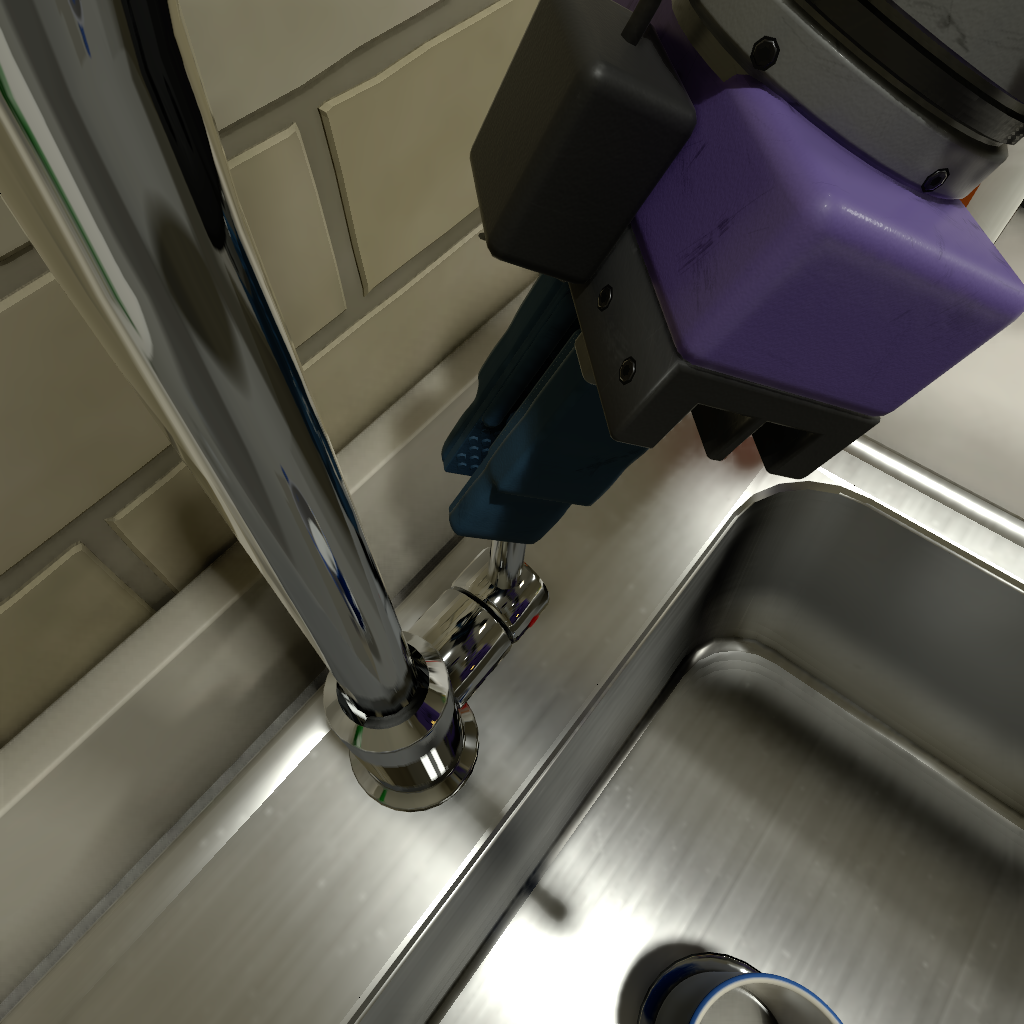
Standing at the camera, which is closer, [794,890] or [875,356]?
[875,356]

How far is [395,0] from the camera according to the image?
0.18 m

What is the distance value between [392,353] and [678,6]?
16.6 centimetres

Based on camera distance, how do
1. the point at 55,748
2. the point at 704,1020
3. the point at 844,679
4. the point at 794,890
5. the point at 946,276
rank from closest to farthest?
1. the point at 946,276
2. the point at 55,748
3. the point at 704,1020
4. the point at 794,890
5. the point at 844,679

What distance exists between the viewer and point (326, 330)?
0.23m

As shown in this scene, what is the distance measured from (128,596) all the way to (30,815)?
0.227 feet

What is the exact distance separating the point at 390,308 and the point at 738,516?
20.6 centimetres

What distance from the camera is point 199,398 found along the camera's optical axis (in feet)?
0.31

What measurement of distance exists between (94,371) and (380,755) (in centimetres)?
13.7

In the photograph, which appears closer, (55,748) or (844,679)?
(55,748)

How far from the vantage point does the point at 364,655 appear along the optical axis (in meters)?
0.18

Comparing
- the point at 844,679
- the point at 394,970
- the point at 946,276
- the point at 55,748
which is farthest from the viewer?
the point at 844,679

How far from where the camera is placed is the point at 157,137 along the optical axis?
6.6cm

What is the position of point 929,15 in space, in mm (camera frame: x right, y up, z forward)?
(51, 60, 87)

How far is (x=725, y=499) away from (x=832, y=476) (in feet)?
0.19

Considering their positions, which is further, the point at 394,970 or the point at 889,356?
the point at 394,970

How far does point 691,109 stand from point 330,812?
0.898ft

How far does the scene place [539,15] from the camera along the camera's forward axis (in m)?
0.12

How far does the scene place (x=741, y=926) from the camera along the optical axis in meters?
0.41

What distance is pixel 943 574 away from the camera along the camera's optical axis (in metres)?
0.36

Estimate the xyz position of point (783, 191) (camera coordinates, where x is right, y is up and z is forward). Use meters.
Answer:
(0.035, 0.042, 0.094)

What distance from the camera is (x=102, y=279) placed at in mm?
77

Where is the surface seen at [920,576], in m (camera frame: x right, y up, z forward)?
(0.211, -0.033, 0.370)
